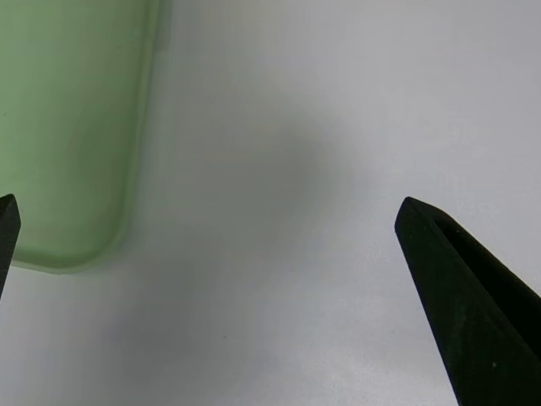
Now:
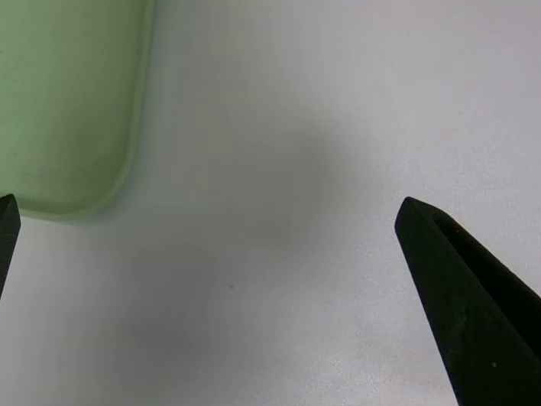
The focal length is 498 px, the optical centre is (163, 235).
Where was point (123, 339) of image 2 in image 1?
[122, 384]
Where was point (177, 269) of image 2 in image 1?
[173, 319]
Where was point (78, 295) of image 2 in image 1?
[79, 342]
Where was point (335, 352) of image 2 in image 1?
[323, 398]
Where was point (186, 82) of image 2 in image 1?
[181, 144]
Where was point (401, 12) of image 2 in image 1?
[379, 83]
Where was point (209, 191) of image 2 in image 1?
[203, 246]
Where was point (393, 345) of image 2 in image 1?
[377, 391]
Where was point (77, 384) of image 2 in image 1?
out of view
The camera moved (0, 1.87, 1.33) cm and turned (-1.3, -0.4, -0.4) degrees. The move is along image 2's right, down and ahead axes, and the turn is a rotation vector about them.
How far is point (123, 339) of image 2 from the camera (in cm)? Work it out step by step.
Same point in image 1: (122, 384)
Lens distortion: small
Corrected for the turn = (122, 384) rotated by (1.3, 0.4, 0.4) degrees = (125, 371)
Disparity in y = 371 − 339 = 32 px
Pixels from centre = 371 − 235 = 136 px
Depth = (focal length × move down − pixels from centre × move ahead) ÷ disparity = (498 × 1.87 − 136 × 1.33) ÷ 32 = (931.26 − 180.88) ÷ 32 = 750.38 ÷ 32 = 23.4 cm
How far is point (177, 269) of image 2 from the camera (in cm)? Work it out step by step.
Same point in image 1: (173, 319)
Lens distortion: small
Corrected for the turn = (173, 319) rotated by (1.3, 0.4, 0.4) degrees = (176, 308)
Disparity in y = 308 − 269 = 39 px
Pixels from centre = 308 − 235 = 73 px
Depth = (focal length × move down − pixels from centre × move ahead) ÷ disparity = (498 × 1.87 − 73 × 1.33) ÷ 39 = (931.26 − 97.09) ÷ 39 = 834.17 ÷ 39 = 21.4 cm
